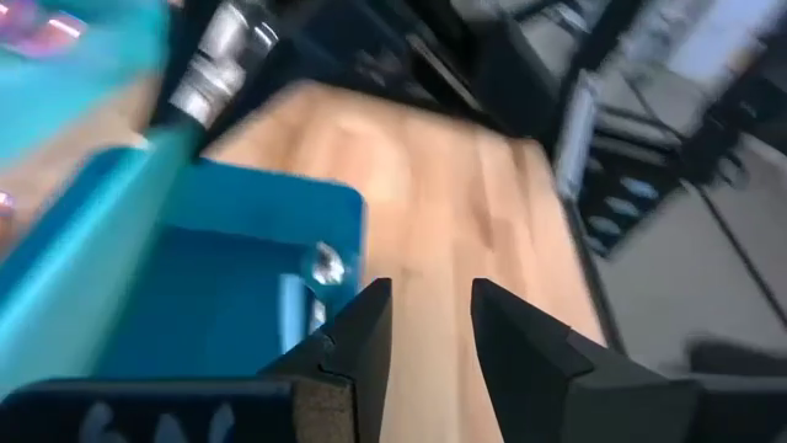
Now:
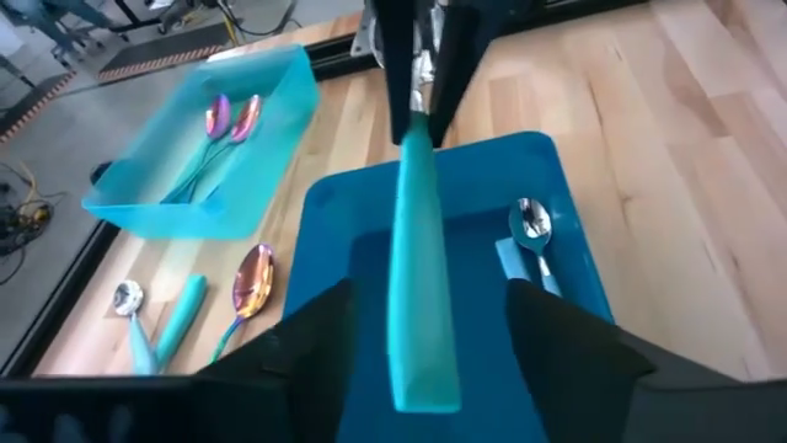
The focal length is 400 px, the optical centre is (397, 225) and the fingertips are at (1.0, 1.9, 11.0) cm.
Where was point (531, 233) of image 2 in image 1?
[318, 276]
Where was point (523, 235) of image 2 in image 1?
[310, 275]
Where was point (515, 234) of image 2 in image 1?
[304, 272]
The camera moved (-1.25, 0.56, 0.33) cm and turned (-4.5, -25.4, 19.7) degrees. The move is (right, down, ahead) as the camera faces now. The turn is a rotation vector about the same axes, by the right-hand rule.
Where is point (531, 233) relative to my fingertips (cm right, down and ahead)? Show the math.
Match in image 1: (318, 276)
Lens distortion: small
With the camera's turn undone = (318, 276) rotated by (4.5, 25.4, -19.7) degrees = (512, 238)
Disparity in x = 512 - 531 = -19 px
Pixels from centre = 512 - 397 = 115 px
Depth = (focal length × move right - pixels from centre × move ahead) / disparity = (400 × (-1.25) - 115 × 0.33) / (-19) = (-500 - 37.95) / (-19) = -537.95 / (-19) = 28.3 cm
Right of the camera = (x - centre x) × depth / focal length = (531 - 397) × 28.3 / 400 = 9.5 cm
Down from the camera = (y - centre y) × depth / focal length = (233 - 225) × 28.3 / 400 = 0.6 cm
Offset = (right, down, depth) - fingertips = (9.5, 0.6, 28.3) - (1.0, 1.9, 11.0) = (8.5, -1.3, 17.3) cm
Between the fingers? no
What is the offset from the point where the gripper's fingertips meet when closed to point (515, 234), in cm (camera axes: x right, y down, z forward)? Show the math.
Match in image 1: (304, 272)
Lens distortion: small
With the camera's turn undone = (304, 272) rotated by (4.5, 25.4, -19.7) degrees = (497, 238)
Disparity in x = 497 - 515 = -18 px
Pixels from centre = 497 - 397 = 100 px
Depth = (focal length × move right - pixels from centre × move ahead) / disparity = (400 × (-1.25) - 100 × 0.33) / (-18) = (-500 - 33) / (-18) = -533 / (-18) = 29.6 cm
Right of the camera = (x - centre x) × depth / focal length = (515 - 397) × 29.6 / 400 = 8.7 cm
Down from the camera = (y - centre y) × depth / focal length = (234 - 225) × 29.6 / 400 = 0.7 cm
Offset = (right, down, depth) - fingertips = (8.7, 0.7, 29.6) - (1.0, 1.9, 11.0) = (7.7, -1.2, 18.6) cm
Between the fingers? no
